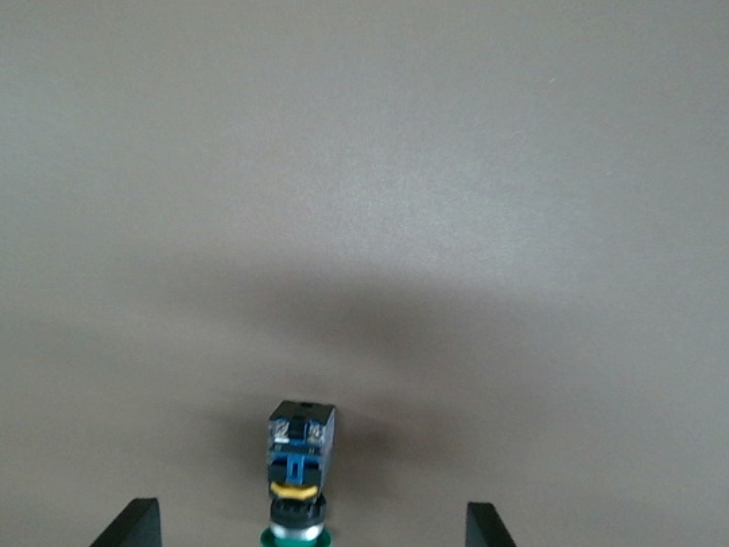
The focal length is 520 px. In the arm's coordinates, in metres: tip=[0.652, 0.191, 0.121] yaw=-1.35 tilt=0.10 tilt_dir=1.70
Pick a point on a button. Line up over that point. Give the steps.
Button: pixel (299, 474)
Where the gripper would land: (353, 409)
Offset right in the image ≈ -0.023 m
Offset up in the image ≈ -0.023 m
Image right, in the arm's axes = (cos(yaw), sin(yaw)) = (cos(-1.35), sin(-1.35)) = (0.219, -0.976)
Image up, in the arm's axes = (-sin(yaw), cos(yaw)) = (0.976, 0.219)
Move = offset right × image right + offset up × image up = -0.023 × (0.219, -0.976) + (-0.023) × (0.976, 0.219) = (-0.027, 0.017) m
Goal = tip + move = (0.652, 0.191) + (-0.027, 0.017) = (0.625, 0.208) m
Distance to move = √((-0.027)² + 0.017²) = 0.032 m
Lined up before moving (within 0.02 m)? 0.032 ≥ 0.02, so no
